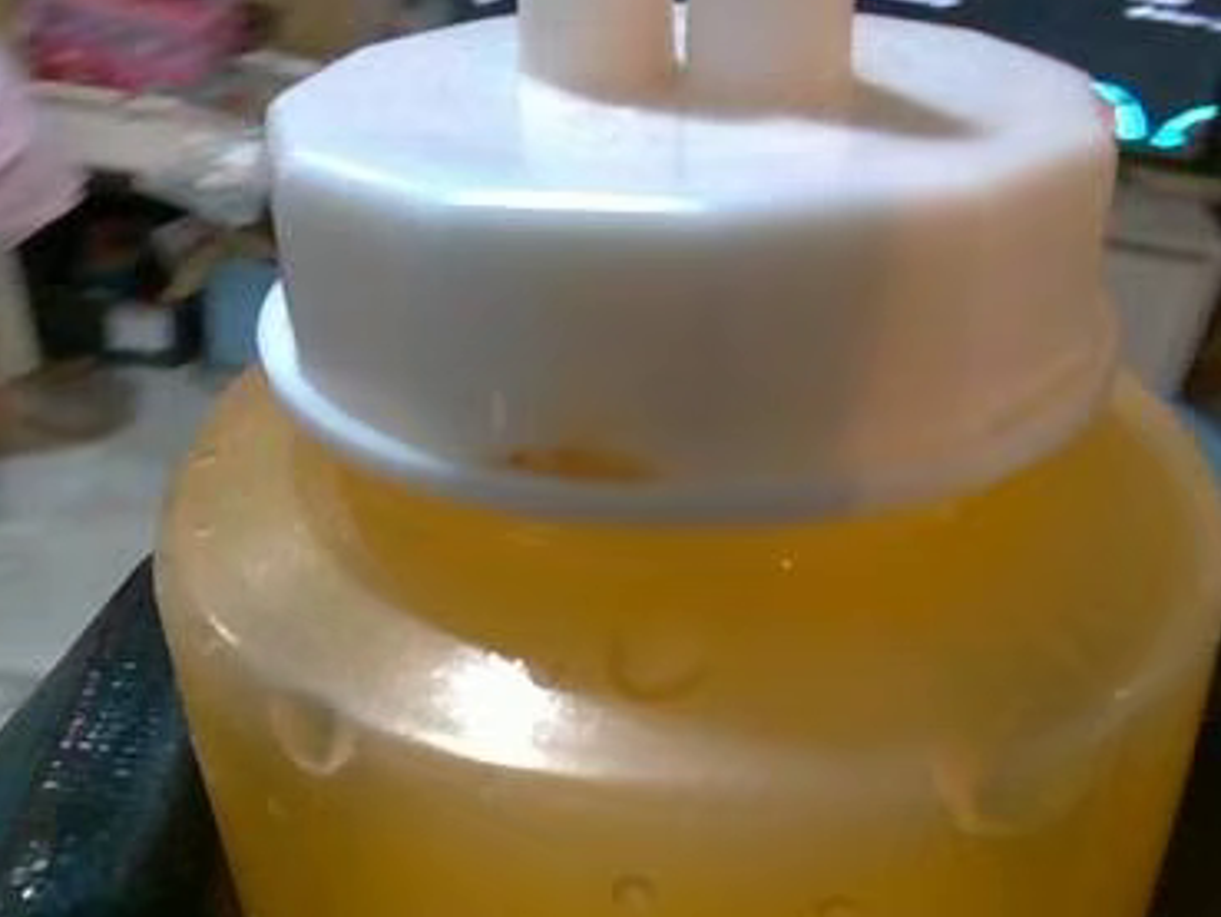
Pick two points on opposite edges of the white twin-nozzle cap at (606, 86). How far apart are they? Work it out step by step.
Real span ~ 4.2 cm
Edge pixels: (299, 86), (1090, 86)
Span in pixels = 1090 - 299 = 791 px
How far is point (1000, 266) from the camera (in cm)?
6.5
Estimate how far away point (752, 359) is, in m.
0.06
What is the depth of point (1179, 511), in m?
0.07
